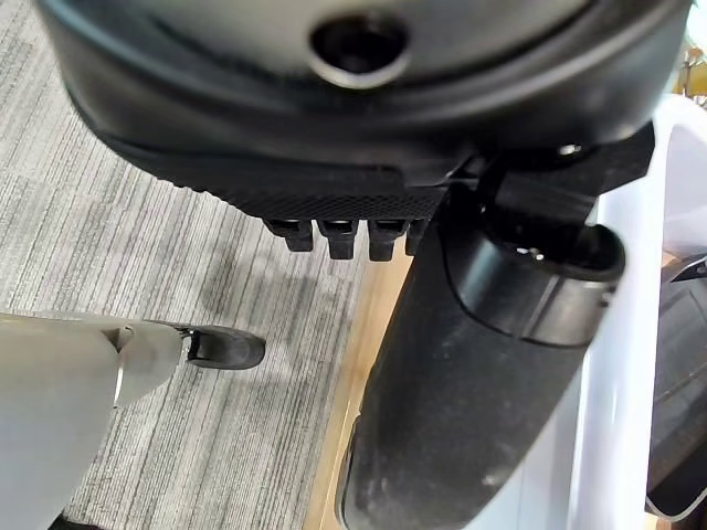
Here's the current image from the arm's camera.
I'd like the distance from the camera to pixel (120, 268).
Around 53cm
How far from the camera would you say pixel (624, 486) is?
Around 17cm
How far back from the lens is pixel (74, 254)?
Around 51cm
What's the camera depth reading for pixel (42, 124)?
Around 52cm
